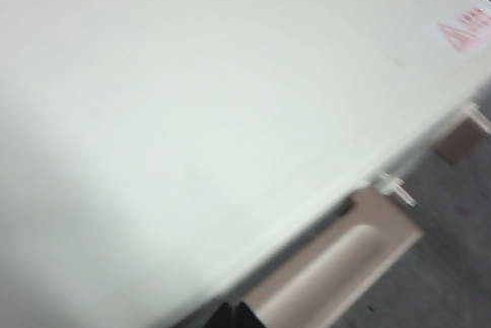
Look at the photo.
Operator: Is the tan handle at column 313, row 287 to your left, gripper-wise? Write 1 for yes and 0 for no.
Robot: 0
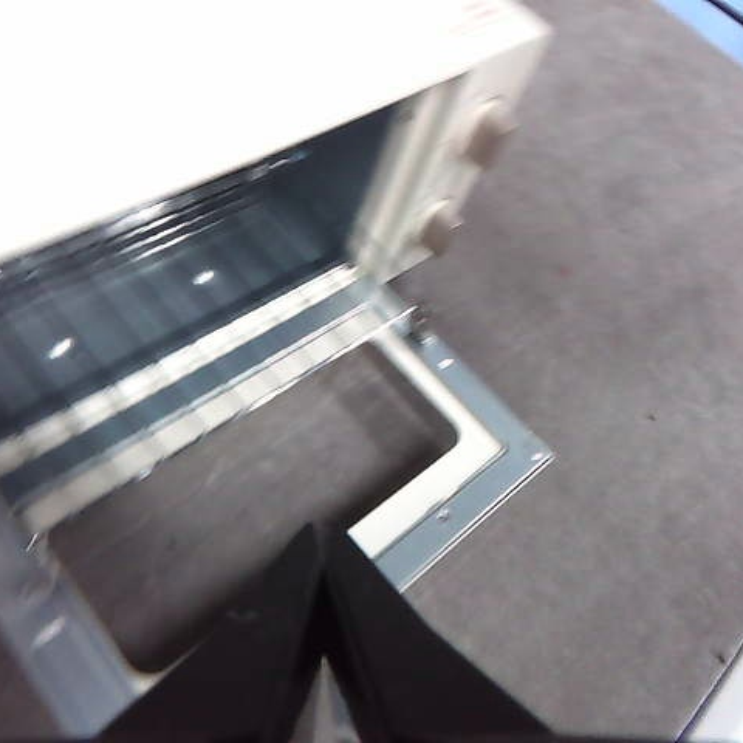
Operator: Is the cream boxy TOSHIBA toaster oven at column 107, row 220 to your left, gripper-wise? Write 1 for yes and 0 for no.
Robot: 1
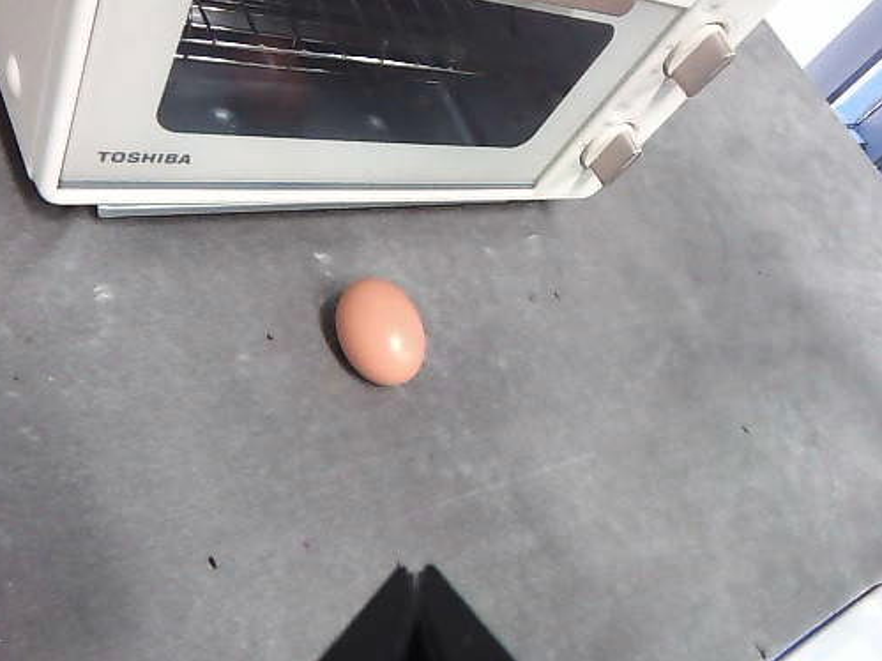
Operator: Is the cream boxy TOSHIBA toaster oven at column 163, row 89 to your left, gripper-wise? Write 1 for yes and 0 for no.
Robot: 1
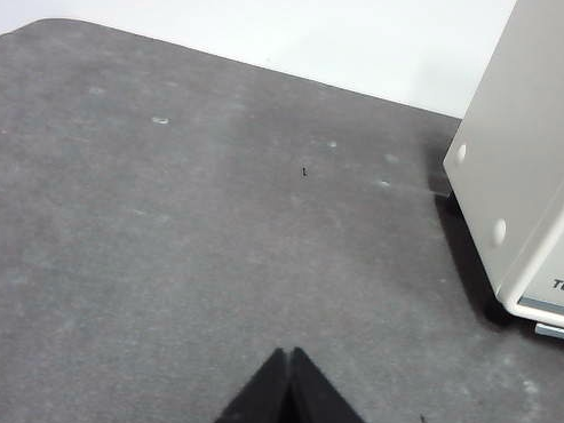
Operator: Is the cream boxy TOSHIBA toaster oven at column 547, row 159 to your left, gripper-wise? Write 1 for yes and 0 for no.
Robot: 0
